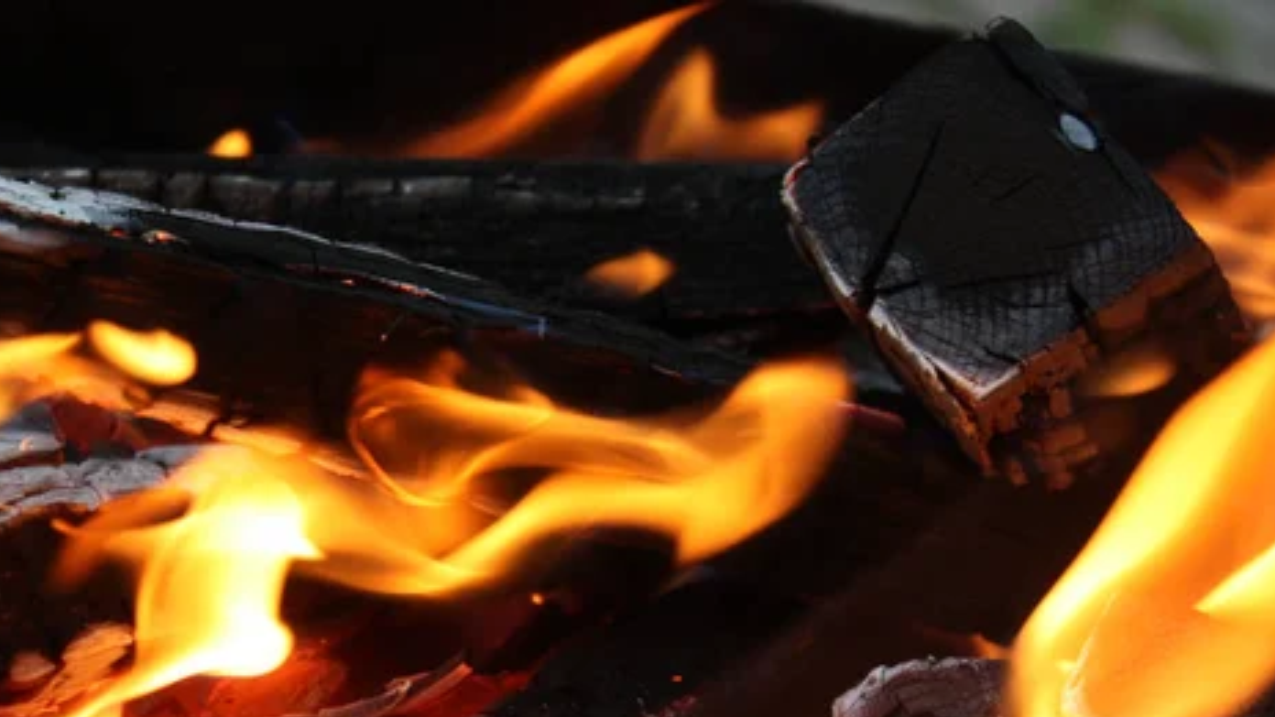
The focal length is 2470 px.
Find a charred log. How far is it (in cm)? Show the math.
Position in the image: (1007, 248)
Opposite edges: (869, 111), (1177, 391)
Size in pixels = √((1177 − 869)² + (391 − 111)²) = 416 px
True size ≈ 10.5 cm
Distance from the camera = focal length × true size / size in pixels = 2470 × 10.5 / 416 = 62.3 cm
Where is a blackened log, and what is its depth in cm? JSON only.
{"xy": [185, 289], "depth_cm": 60.2}
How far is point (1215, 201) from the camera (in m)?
0.833
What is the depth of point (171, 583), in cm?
61.4
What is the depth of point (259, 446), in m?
0.641
